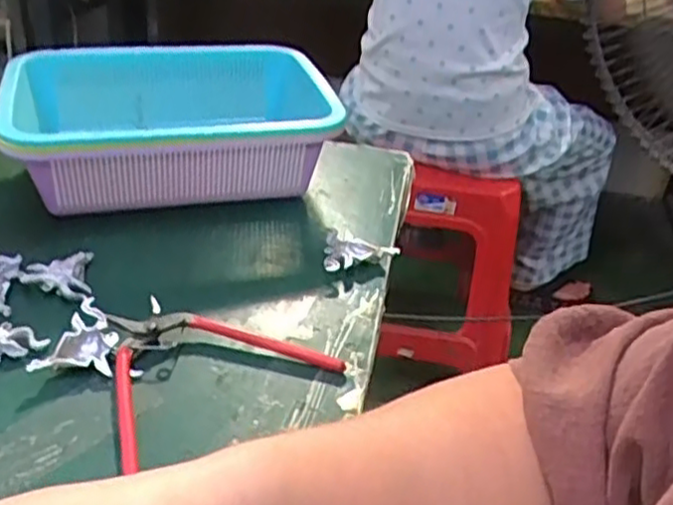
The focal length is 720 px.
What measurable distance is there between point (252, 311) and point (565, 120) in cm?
102.0

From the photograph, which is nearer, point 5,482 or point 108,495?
point 108,495

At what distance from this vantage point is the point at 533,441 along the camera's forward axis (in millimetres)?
301

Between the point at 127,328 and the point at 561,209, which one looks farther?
the point at 561,209

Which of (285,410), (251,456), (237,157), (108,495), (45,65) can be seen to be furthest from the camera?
(45,65)

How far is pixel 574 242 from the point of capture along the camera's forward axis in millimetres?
1678

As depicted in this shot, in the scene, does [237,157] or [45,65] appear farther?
[45,65]

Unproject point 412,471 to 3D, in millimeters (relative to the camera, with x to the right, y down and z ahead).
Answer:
(29, 85, 279)

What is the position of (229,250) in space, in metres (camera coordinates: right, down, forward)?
(-0.082, -0.002, 0.544)

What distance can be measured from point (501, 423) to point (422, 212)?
0.96 meters

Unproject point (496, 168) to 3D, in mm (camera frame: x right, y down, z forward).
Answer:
(268, -141, 1208)

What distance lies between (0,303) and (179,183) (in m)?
0.16

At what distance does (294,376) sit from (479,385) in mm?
140

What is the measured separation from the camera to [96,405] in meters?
0.40

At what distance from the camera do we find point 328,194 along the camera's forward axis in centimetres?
62.1

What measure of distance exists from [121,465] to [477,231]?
0.98 m

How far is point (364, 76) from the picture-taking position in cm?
114.8

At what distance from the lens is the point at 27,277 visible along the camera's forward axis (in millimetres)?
480

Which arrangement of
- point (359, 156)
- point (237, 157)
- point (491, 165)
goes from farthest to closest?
point (491, 165) > point (359, 156) > point (237, 157)

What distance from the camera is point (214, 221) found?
574 millimetres

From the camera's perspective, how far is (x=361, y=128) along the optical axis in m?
1.23

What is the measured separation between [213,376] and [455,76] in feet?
2.50

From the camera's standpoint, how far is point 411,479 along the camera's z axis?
27.7 centimetres
